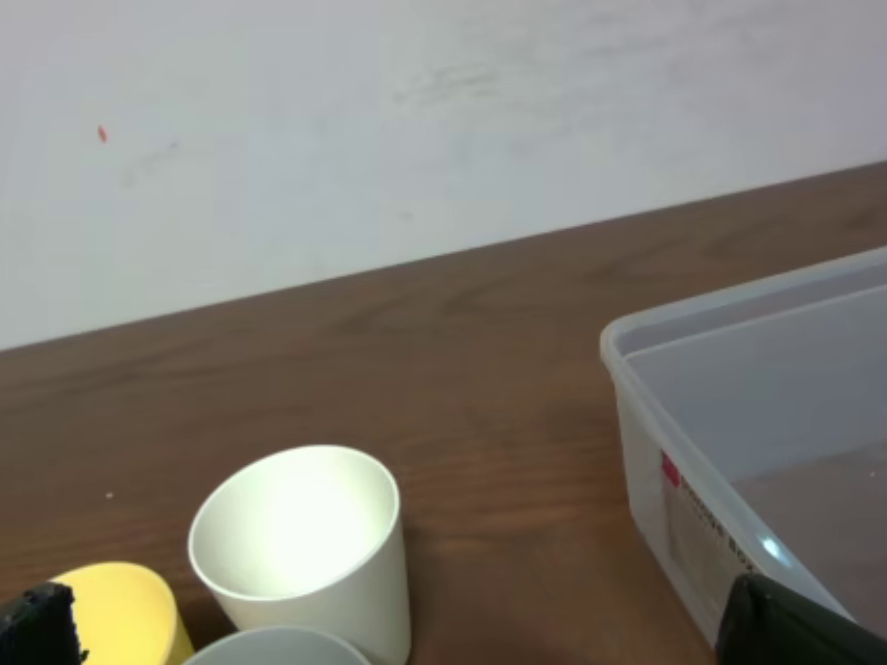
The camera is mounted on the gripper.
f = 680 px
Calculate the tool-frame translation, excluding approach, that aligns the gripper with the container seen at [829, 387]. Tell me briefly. Shift 20.5 cm to the right and 6.9 cm down.
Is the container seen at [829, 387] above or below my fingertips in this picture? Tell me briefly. In the picture, the container seen at [829, 387] is above the fingertips.
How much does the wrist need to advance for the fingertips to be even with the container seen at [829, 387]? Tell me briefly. The container seen at [829, 387] is 20.4 cm ahead.
